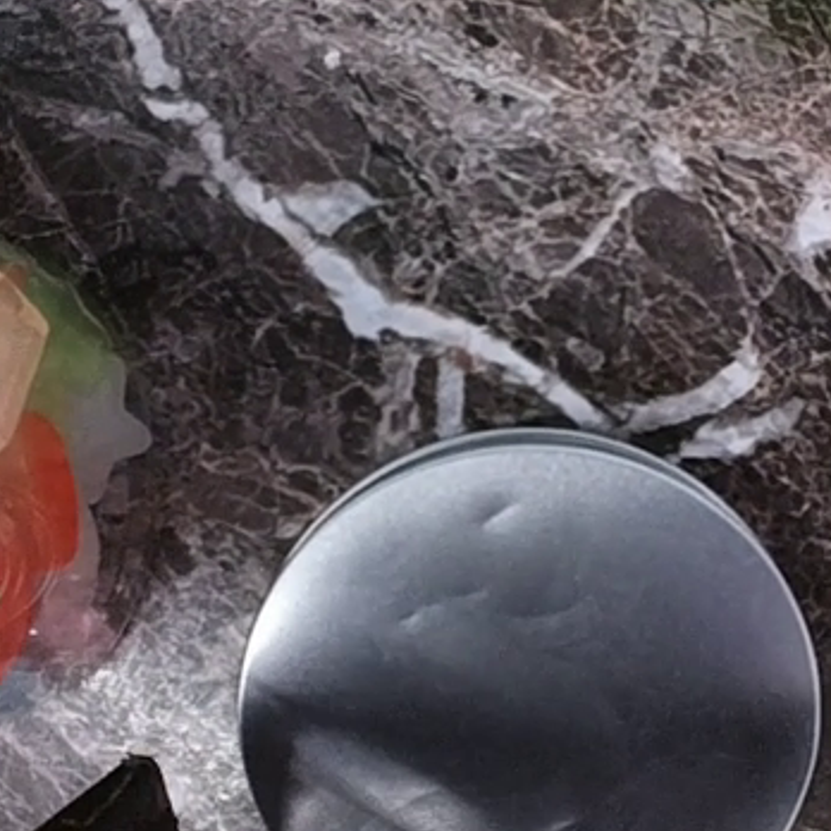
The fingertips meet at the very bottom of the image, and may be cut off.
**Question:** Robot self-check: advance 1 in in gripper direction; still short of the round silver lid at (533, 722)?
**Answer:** No.

